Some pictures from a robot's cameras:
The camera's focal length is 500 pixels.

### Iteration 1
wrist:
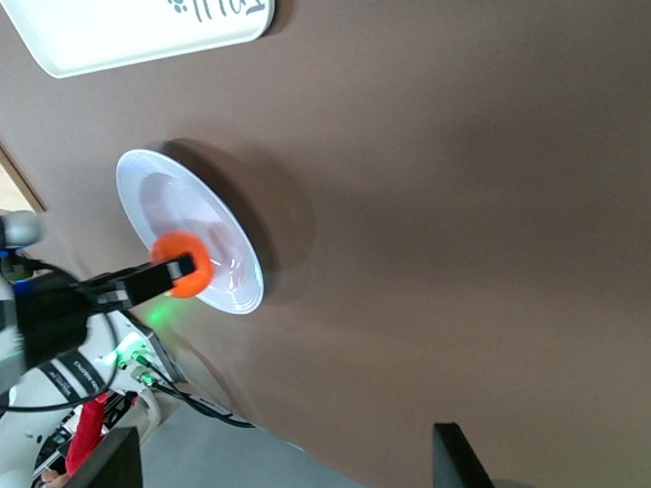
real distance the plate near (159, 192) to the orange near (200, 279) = 11.7 cm
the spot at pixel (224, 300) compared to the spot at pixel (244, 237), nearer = the spot at pixel (244, 237)
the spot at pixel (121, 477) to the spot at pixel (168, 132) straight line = 42.8 cm

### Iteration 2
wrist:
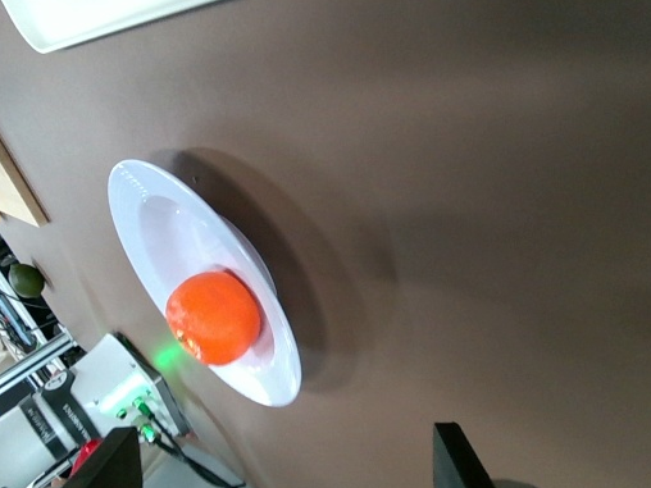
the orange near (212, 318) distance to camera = 35.4 cm

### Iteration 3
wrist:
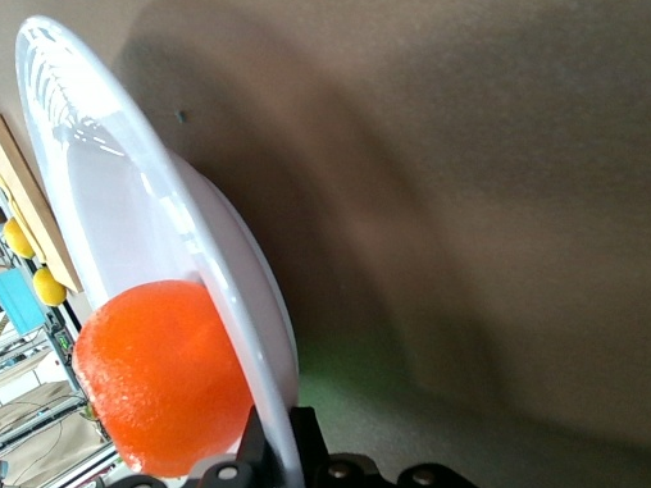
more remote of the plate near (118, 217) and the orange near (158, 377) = the plate
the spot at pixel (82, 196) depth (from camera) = 22.0 cm
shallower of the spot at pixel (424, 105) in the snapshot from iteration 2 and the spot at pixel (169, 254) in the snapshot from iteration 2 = the spot at pixel (424, 105) in the snapshot from iteration 2
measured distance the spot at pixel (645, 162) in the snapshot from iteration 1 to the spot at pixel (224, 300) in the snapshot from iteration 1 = 45.4 cm
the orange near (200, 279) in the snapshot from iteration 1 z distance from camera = 53.6 cm
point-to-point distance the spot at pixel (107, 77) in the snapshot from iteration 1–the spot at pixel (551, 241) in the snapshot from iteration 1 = 45.4 cm
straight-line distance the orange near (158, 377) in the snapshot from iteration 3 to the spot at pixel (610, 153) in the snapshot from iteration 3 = 13.4 cm
